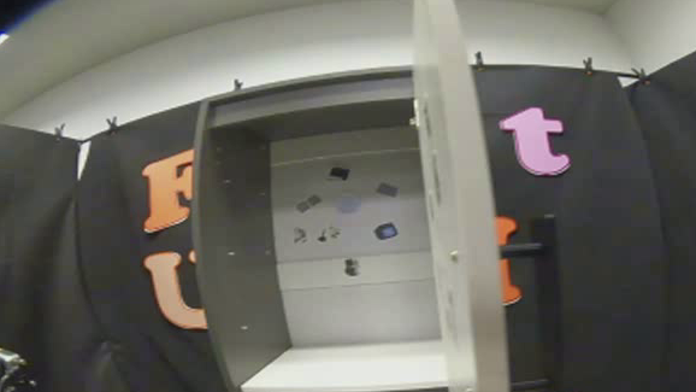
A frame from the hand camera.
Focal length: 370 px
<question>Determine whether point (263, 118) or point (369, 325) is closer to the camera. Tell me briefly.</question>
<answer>I'd say point (263, 118).</answer>
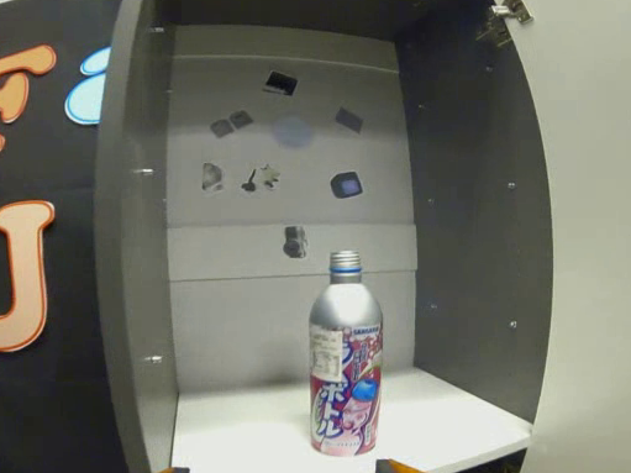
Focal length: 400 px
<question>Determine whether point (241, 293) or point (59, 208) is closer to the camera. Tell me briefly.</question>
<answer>I'd say point (241, 293).</answer>
